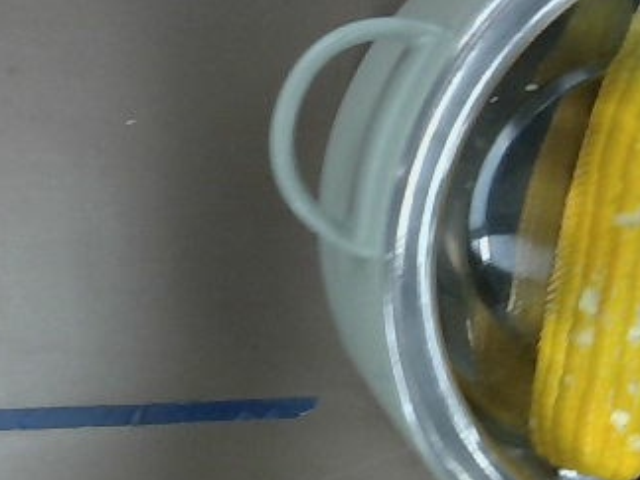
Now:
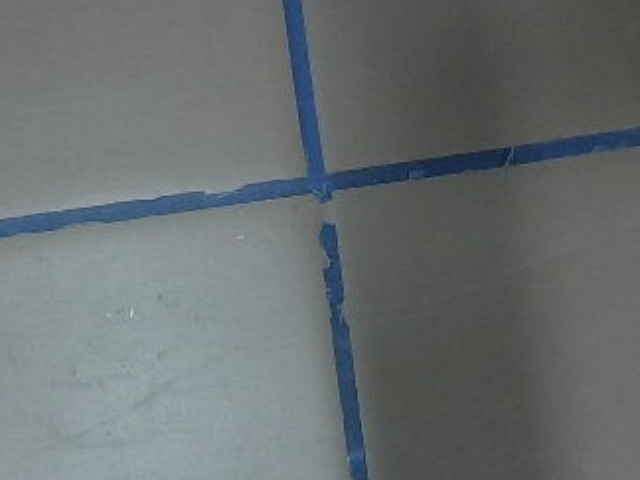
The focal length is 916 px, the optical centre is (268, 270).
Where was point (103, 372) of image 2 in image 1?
out of view
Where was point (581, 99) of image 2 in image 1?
[229, 360]
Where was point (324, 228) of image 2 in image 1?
out of view
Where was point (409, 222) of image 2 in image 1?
[14, 479]
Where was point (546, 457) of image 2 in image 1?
out of view
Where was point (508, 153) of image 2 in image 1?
[138, 411]
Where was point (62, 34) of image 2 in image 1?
out of view
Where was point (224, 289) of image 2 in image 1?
out of view
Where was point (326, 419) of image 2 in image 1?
out of view
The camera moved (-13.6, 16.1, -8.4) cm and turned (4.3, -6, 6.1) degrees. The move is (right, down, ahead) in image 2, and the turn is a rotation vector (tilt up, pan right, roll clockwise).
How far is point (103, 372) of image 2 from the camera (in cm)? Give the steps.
Match in image 1: out of view, so can't triangulate
Depth ≈ 51.4 cm
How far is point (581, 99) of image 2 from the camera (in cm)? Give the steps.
Match in image 1: (229, 360)
Lens distortion: small
With the camera's turn undone = (229, 360) rotated by (-4.3, 6, -6.1) degrees = (339, 429)
Disparity in y = 429 − 99 = 330 px
Pixels from centre = 429 − 270 = 159 px
Depth = (focal length × move down − pixels from centre × move ahead) / disparity = (916 × 16.1 − 159 × (-8.4)) / 330 = (14747.6 − (-1335.6)) / 330 = 16083.2 / 330 = 48.7 cm
